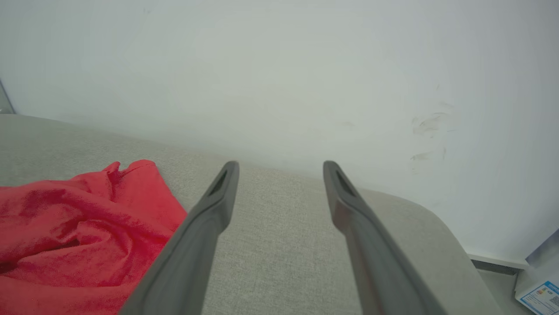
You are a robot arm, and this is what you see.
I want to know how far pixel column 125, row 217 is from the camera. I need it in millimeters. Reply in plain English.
Looking through the camera, pixel column 125, row 217 is about 235 mm away.
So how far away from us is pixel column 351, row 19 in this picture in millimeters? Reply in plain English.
Pixel column 351, row 19 is at a depth of 445 mm.
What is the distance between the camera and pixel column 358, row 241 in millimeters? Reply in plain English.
The range from the camera to pixel column 358, row 241 is 69 mm.
